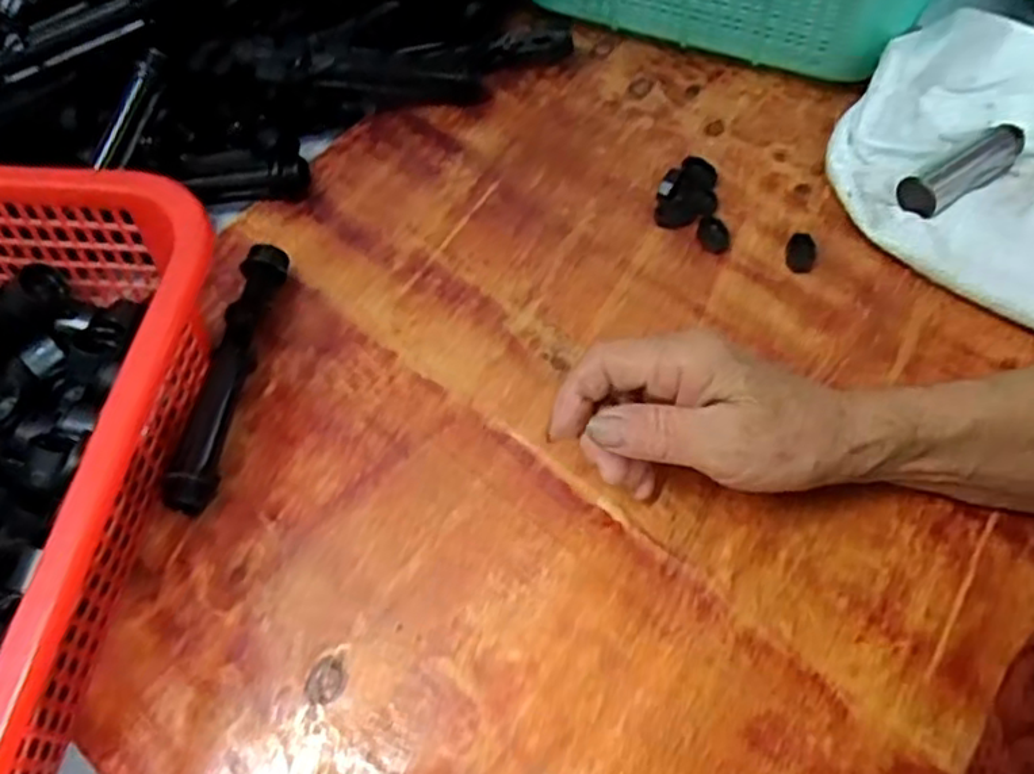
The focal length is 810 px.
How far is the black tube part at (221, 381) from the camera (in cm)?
39.9
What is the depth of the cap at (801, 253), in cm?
43.1
